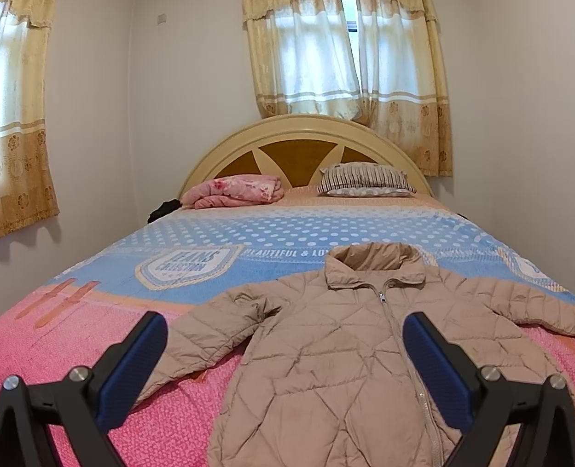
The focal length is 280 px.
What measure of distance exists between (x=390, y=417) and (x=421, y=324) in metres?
0.252

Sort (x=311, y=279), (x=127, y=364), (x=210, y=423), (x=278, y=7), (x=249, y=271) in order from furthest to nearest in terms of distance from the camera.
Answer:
(x=278, y=7), (x=249, y=271), (x=311, y=279), (x=210, y=423), (x=127, y=364)

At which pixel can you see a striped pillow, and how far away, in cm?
(362,180), 169.0 cm

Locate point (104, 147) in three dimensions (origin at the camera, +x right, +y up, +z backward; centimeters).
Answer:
(-141.6, 67.2, -178.6)

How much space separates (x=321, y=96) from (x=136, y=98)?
1.571m

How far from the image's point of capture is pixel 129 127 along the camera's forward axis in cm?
206.4

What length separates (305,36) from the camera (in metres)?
1.707

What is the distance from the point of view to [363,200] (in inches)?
61.44

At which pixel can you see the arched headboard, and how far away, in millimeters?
(304,140), 1906 millimeters

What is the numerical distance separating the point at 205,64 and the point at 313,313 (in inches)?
83.89

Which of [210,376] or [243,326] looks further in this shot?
[243,326]

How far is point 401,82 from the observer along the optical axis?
1.715 metres

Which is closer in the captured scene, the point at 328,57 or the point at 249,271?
the point at 249,271

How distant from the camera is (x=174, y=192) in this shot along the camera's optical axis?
2.185 metres

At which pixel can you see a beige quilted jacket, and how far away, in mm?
[337,360], 368 mm

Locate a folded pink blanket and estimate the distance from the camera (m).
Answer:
[235, 190], 1.538 m

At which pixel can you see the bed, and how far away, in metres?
(60, 356), 0.375 metres

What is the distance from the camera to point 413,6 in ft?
4.765

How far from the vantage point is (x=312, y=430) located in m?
0.256

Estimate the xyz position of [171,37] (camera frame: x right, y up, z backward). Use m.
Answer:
(-0.966, 1.652, -1.808)

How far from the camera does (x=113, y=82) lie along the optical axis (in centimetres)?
176.8

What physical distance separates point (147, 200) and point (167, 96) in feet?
2.987
